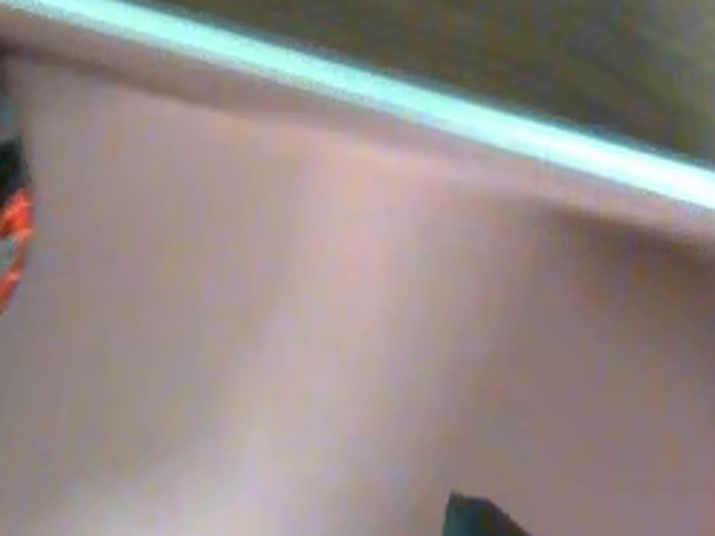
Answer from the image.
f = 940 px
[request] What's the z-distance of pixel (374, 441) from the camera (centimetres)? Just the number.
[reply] 17.7
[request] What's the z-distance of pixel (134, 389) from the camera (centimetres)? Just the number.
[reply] 17.2
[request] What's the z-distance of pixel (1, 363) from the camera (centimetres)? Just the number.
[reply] 16.8
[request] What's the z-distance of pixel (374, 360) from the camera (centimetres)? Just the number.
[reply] 17.6
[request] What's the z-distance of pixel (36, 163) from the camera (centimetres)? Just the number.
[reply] 16.5
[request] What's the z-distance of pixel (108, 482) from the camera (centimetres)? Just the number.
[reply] 17.3
